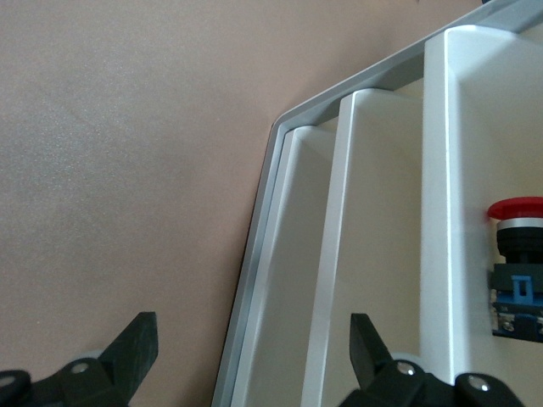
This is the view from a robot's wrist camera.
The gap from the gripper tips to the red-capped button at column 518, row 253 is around 15 cm.
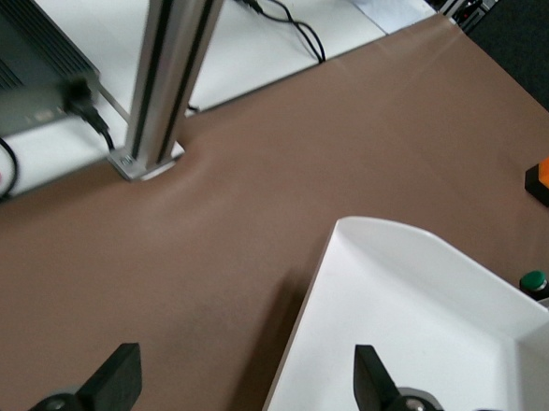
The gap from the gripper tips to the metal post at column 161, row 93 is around 25 cm.
